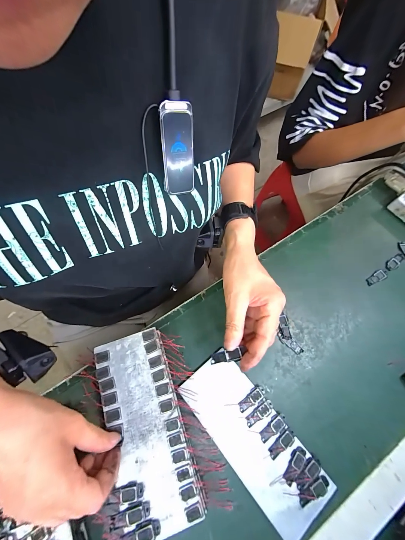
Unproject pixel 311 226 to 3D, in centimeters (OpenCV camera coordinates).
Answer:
(19.0, -7.6, 38.4)

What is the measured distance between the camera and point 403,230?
1.271 ft

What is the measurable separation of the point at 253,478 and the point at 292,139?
654mm

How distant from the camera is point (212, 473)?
0.259m

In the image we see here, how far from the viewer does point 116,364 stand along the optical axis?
0.274 m

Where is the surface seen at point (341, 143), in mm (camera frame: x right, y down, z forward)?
(299, -271, 474)

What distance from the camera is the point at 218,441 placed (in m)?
0.267

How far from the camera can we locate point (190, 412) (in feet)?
0.932

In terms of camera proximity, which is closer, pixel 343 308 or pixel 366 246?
pixel 343 308

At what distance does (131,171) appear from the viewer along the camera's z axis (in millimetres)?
174

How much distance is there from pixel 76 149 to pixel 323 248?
1.222ft

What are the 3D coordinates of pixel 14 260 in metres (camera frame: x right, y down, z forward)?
(-0.139, -0.007, 0.162)

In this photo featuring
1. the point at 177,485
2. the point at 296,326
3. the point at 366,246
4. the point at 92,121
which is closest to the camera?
the point at 92,121

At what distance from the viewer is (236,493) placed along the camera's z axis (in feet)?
0.830

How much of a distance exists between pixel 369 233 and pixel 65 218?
17.78 inches

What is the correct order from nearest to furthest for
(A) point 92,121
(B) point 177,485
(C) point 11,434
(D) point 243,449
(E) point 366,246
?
(A) point 92,121 → (C) point 11,434 → (B) point 177,485 → (D) point 243,449 → (E) point 366,246

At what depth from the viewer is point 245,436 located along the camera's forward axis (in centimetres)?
27.0

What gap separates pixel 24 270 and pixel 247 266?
0.208m

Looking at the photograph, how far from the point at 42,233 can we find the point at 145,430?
0.766 ft

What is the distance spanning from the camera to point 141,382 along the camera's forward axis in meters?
0.267

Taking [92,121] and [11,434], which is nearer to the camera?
[92,121]

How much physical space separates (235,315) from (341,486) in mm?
237
